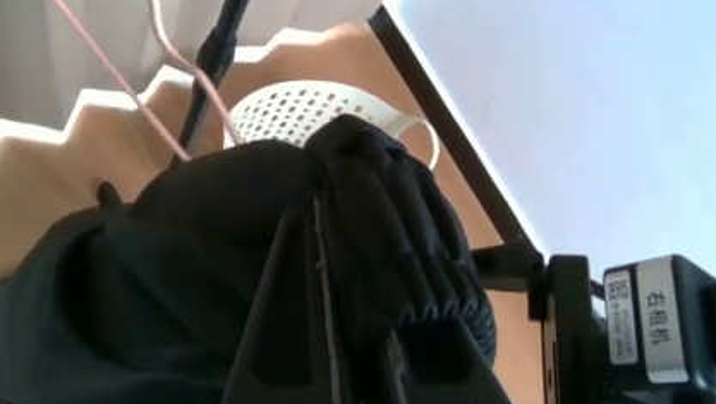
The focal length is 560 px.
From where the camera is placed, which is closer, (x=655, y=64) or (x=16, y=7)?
(x=16, y=7)

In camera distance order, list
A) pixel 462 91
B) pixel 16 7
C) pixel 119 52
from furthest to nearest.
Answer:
pixel 462 91
pixel 119 52
pixel 16 7

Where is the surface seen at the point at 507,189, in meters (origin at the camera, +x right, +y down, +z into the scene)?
(0.421, -0.033, 1.651)

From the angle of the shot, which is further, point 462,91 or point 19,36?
point 462,91

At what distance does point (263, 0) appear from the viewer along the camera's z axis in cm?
132.1

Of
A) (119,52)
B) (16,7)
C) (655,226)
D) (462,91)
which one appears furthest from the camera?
(462,91)

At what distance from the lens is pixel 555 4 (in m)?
1.346

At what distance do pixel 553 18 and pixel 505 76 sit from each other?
0.632ft

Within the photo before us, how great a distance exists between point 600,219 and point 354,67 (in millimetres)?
804

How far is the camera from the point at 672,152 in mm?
1283

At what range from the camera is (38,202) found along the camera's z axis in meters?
1.179

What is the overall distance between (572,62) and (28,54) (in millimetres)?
1160

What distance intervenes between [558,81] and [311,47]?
2.296ft

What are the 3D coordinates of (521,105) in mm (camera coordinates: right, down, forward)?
(416, -247, 1513)

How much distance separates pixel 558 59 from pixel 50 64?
112.0 cm

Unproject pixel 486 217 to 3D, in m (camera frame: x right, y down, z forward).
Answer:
(0.380, 0.047, 1.720)

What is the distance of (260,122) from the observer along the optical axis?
130.3 centimetres

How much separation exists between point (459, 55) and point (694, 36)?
57.4 centimetres

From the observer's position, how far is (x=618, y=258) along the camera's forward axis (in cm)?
149.2

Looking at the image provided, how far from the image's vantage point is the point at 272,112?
1289mm

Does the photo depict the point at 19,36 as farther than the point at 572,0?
No

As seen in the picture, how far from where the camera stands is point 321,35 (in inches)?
66.74

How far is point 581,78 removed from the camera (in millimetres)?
1367
